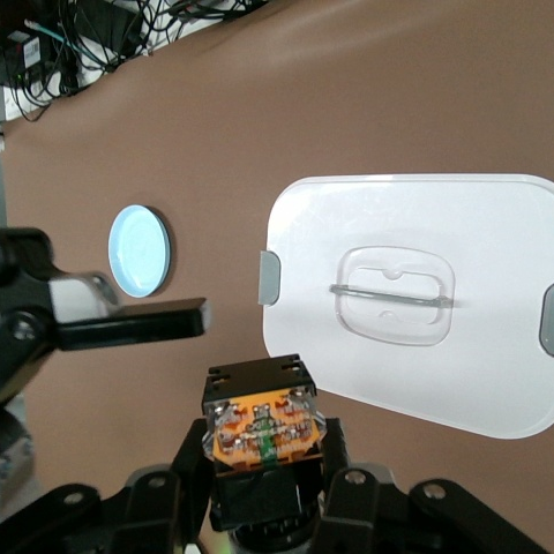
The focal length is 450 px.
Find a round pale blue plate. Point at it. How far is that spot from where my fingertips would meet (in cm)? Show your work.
Where the fingertips would meet: at (266, 441), depth ≈ 16.4 cm
Round pale blue plate: at (137, 239), depth ≈ 90.5 cm
Forward = object depth − fingertip depth = 90.5 − 16.4 = 74.1 cm
Right of the fingertips ≈ -31.0 cm
Down from the fingertips ≈ -14.0 cm
Distance = √(forward² + right² + down²) = √(74.1² + (-31.0)² + (-14.0)²) = 81.5 cm
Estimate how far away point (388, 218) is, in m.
0.455
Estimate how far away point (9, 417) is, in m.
0.234
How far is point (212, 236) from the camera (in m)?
0.806
